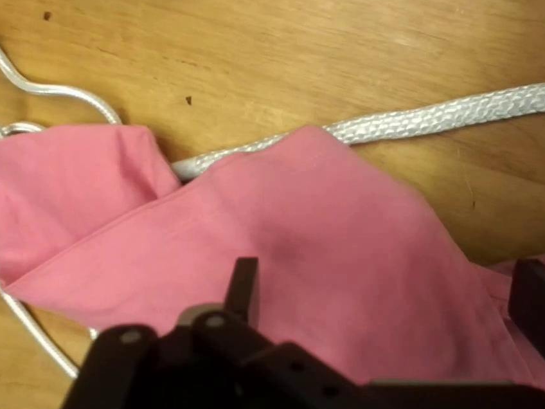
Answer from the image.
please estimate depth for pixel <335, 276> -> 20.7 cm
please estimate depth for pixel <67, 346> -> 29.4 cm
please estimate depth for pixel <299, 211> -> 20.8 cm
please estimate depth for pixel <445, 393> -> 9.1 cm
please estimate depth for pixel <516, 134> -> 22.3 cm
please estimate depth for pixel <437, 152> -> 23.2 cm
